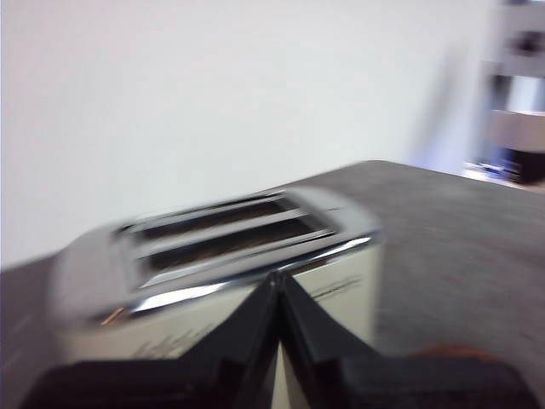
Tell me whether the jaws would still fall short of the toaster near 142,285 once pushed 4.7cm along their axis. yes
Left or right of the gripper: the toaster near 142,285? left
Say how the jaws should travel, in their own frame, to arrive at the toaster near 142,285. left: 8.5cm / down: 6.0cm / forward: 9.4cm
